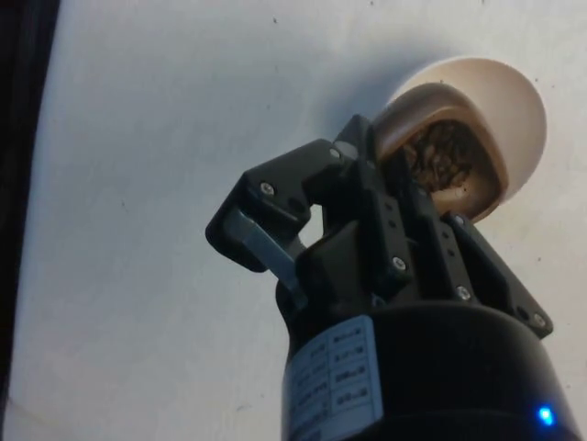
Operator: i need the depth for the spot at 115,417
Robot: Around 0.568 m
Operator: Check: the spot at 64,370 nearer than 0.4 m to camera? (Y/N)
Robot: N
